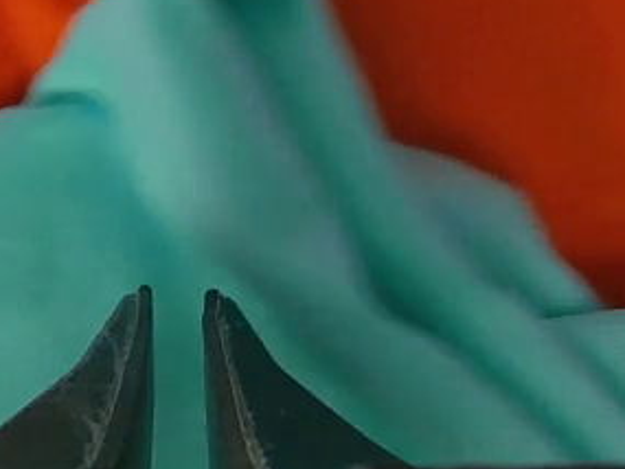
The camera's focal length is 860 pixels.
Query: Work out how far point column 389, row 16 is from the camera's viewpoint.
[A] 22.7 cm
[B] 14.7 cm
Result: [B] 14.7 cm
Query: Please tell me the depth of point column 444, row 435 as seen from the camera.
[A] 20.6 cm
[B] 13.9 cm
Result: [B] 13.9 cm
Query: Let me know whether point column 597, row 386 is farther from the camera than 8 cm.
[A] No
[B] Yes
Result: [B] Yes
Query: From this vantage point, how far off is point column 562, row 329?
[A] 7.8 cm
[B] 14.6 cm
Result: [B] 14.6 cm
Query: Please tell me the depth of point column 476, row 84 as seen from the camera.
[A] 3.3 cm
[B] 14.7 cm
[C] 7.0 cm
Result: [B] 14.7 cm
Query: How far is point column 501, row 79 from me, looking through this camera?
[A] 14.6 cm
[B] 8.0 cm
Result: [A] 14.6 cm
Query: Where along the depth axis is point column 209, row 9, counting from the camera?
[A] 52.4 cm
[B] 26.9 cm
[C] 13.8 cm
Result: [C] 13.8 cm
